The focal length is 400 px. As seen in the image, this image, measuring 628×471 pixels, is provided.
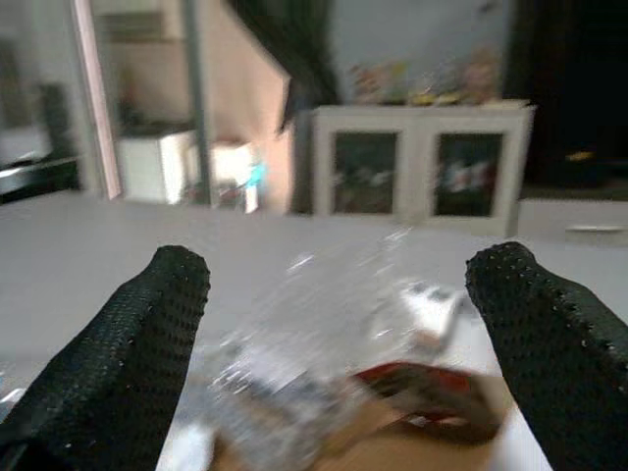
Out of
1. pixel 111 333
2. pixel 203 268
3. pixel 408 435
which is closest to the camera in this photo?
pixel 111 333

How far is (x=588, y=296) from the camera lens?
0.072m

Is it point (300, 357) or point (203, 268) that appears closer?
point (203, 268)

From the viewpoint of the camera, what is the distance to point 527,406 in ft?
0.259

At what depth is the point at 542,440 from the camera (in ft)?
0.247

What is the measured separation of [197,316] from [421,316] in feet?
0.664

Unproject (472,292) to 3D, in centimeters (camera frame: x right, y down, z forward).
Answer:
(4.2, 1.7, 10.2)

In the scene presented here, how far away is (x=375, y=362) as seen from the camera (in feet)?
0.768

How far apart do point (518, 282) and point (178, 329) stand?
7.1cm

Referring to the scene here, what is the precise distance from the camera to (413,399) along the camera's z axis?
0.207 metres

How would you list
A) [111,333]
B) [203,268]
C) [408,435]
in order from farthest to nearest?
1. [408,435]
2. [203,268]
3. [111,333]

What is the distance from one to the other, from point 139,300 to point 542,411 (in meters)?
0.078

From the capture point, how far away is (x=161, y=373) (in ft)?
0.236

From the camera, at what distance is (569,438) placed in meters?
0.067

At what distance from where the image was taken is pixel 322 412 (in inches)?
7.79

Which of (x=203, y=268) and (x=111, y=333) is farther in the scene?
(x=203, y=268)

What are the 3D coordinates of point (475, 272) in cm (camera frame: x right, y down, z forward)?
(4.1, 1.1, 9.9)

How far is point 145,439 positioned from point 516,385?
0.241 ft

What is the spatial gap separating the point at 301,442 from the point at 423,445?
0.066 meters

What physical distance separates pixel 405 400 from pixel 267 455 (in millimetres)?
79

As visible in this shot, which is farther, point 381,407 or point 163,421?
point 381,407

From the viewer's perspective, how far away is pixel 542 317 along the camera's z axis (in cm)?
7.4

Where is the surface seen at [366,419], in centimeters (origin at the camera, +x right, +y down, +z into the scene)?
(2.8, 10.2, 20.9)
